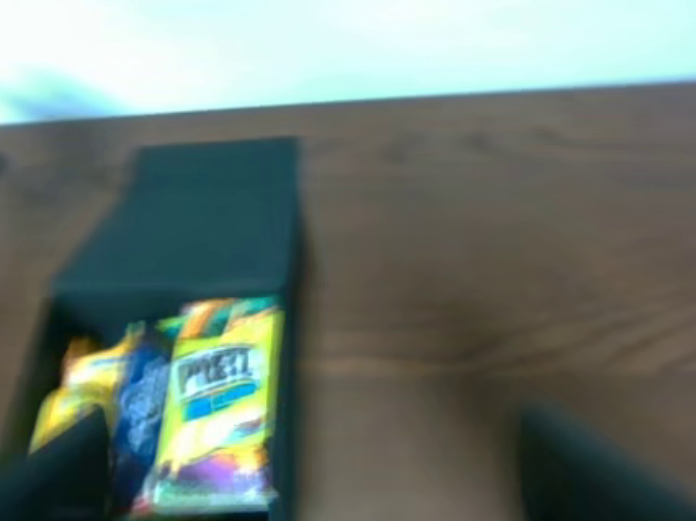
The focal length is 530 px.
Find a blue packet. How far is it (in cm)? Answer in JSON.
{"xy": [142, 389], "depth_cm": 39.7}
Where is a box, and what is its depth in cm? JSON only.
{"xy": [198, 237], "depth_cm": 48.3}
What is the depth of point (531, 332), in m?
0.46
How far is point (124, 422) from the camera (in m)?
0.39
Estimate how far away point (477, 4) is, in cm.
56.9
